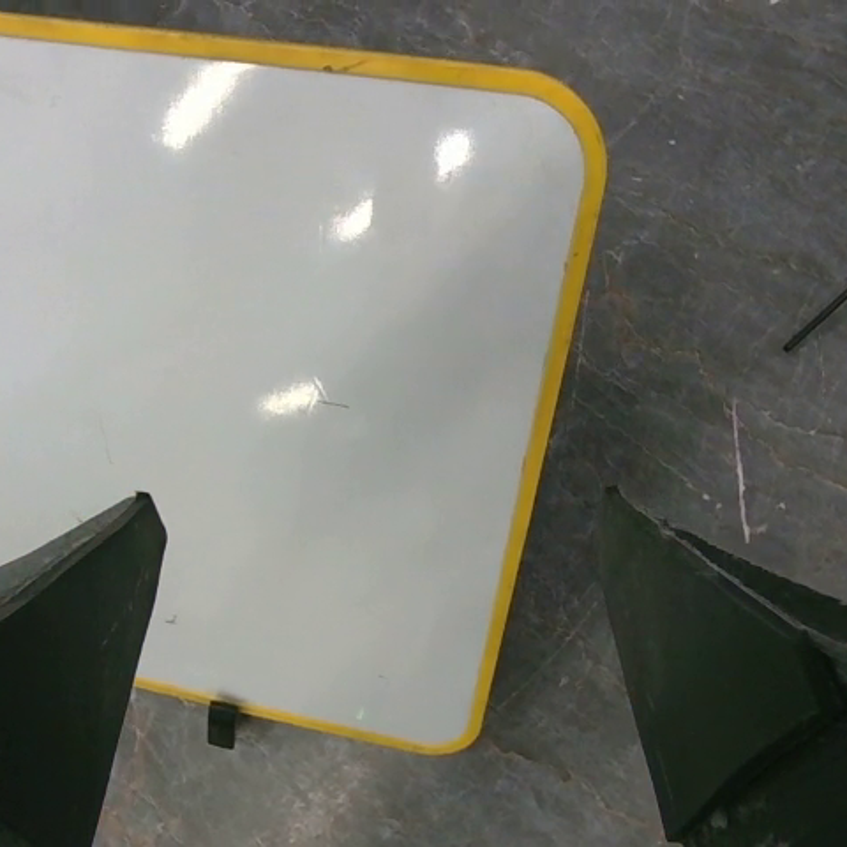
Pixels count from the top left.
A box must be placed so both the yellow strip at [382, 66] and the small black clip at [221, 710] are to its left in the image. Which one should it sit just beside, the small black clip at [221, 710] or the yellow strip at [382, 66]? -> the yellow strip
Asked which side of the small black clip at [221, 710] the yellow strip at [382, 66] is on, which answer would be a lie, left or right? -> left
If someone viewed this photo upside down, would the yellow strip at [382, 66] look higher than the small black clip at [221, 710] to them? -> no
